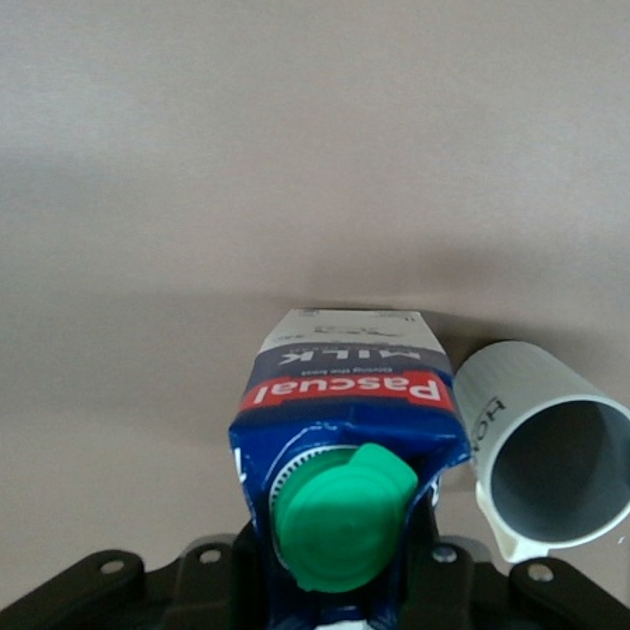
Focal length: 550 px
the green cap grip opening: 3.0 cm.
the milk camera depth: 13.6 cm.
